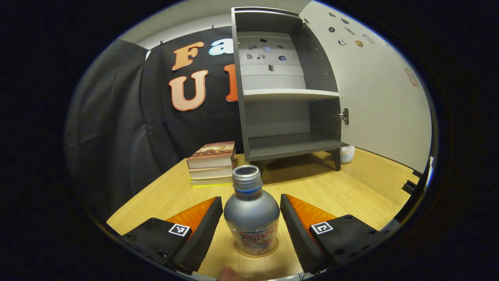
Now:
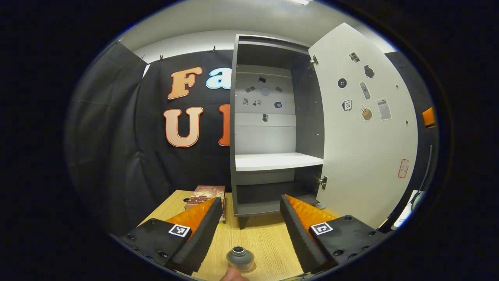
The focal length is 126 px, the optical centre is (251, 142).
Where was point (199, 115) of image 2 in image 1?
[205, 77]
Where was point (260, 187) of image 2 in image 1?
[275, 137]
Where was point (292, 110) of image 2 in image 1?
[297, 62]
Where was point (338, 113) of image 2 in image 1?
[338, 48]
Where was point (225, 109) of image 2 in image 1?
[230, 68]
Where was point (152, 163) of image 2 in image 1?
[158, 134]
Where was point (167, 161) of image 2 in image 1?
[174, 129]
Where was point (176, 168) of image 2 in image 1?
[183, 135]
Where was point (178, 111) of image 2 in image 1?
[183, 78]
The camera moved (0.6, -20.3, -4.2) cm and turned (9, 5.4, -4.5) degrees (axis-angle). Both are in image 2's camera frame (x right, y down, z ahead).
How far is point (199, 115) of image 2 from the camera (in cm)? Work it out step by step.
Same point in image 1: (205, 77)
Lens distortion: too large to triangulate
Depth by eye: about 81.9 cm
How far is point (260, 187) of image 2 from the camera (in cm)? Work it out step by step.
Same point in image 1: (275, 137)
Lens distortion: too large to triangulate
Depth by eye: about 63.7 cm
